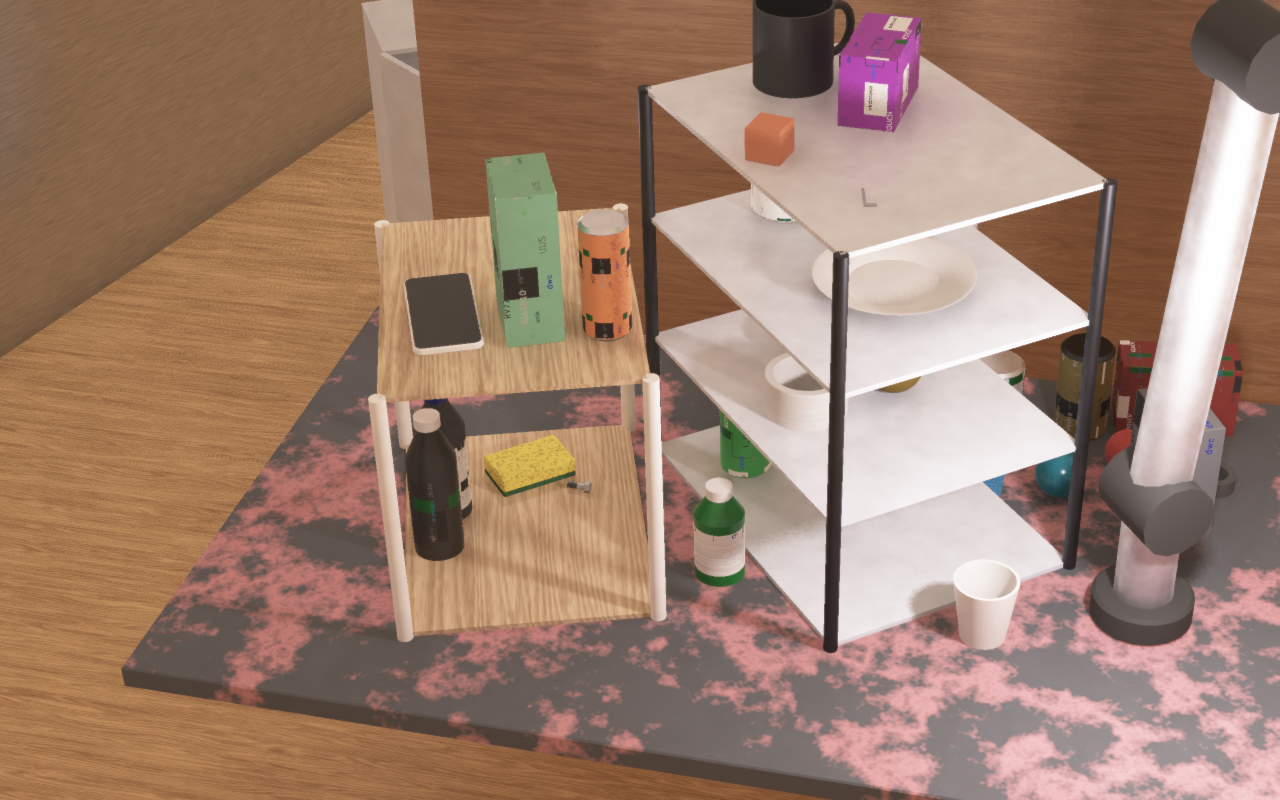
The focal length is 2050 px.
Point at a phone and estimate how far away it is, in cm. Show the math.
Position in the image: (443, 314)
Edges: (408, 318), (476, 309)
Size in the image = √((476 − 408)² + (318 − 309)²) = 69 px
Actual size ≈ 7.4 cm
Distance = focal length × actual size ÷ size in the image = 2050 × 7.4 ÷ 69 = 219.9 cm
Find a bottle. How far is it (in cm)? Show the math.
Position in the image: (719, 536)
Edges: (694, 532), (744, 532)
Size in the image = 744 − 694 = 50 px
Actual size ≈ 5.6 cm
Distance = focal length × actual size ÷ size in the image = 2050 × 5.6 ÷ 50 = 229.6 cm
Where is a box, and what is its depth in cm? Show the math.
Position in the image: (526, 249)
Edges: (519, 155), (534, 344)
Size in the image = √((534 − 519)² + (344 − 155)²) = 190 px
Actual size ≈ 19.8 cm
Distance = focal length × actual size ÷ size in the image = 2050 × 19.8 ÷ 190 = 213.6 cm
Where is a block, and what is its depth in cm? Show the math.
Position in the image: (769, 139)
Edges: (765, 163), (773, 114)
Size in the image = √((773 − 765)² + (163 − 114)²) = 50 px
Actual size ≈ 5.1 cm
Distance = focal length × actual size ÷ size in the image = 2050 × 5.1 ÷ 50 = 209.1 cm
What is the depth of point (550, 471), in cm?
248.8
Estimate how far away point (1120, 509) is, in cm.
216.9
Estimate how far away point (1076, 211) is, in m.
2.818
